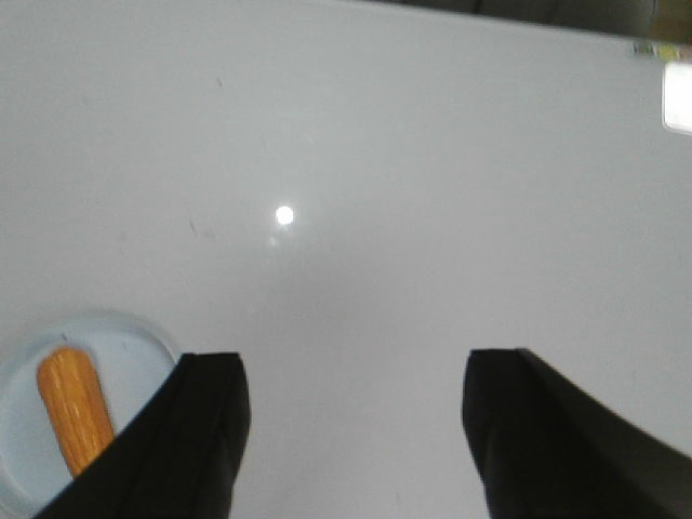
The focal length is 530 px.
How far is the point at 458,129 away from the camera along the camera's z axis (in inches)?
24.44

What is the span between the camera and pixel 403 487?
46.5 centimetres

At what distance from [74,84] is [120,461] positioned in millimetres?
690

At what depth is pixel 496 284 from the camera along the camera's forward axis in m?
0.540

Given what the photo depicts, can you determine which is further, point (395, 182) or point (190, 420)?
point (395, 182)

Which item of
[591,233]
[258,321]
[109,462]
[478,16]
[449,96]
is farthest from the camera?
[478,16]

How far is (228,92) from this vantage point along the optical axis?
25.46 inches

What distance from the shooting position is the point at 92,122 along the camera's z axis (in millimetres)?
631

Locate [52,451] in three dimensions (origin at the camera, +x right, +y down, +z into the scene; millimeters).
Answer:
(-257, 181, 477)

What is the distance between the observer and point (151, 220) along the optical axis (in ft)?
1.892

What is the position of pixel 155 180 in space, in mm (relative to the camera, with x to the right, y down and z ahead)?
(-209, -75, 598)

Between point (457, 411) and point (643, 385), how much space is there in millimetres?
175

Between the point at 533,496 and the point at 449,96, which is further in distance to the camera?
the point at 449,96

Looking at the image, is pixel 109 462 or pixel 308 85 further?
pixel 308 85

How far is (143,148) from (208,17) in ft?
0.697

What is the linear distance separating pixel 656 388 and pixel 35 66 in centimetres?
78.0

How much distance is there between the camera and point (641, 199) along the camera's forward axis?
0.580 m

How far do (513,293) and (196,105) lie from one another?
0.421 meters

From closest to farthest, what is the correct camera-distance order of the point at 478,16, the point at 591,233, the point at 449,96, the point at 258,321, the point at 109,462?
the point at 109,462 < the point at 258,321 < the point at 591,233 < the point at 449,96 < the point at 478,16

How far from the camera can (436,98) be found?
63.9cm

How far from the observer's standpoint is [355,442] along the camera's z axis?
48.0 centimetres

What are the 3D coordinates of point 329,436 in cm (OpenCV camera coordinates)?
(-1.2, 17.1, 48.3)

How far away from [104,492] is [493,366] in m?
0.068
